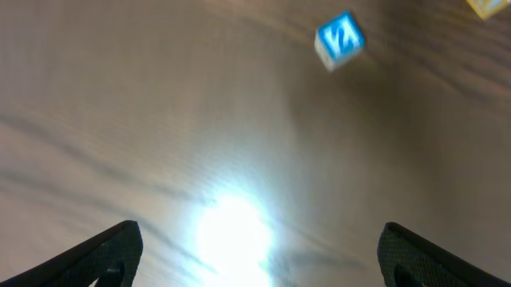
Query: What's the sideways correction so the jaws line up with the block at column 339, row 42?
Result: 6.7 centimetres to the right
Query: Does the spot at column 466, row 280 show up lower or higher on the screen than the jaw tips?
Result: lower
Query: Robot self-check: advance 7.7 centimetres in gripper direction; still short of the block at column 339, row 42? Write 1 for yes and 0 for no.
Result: 1
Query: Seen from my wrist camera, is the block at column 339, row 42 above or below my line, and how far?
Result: 5.4 centimetres up
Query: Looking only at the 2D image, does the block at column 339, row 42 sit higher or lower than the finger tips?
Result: higher
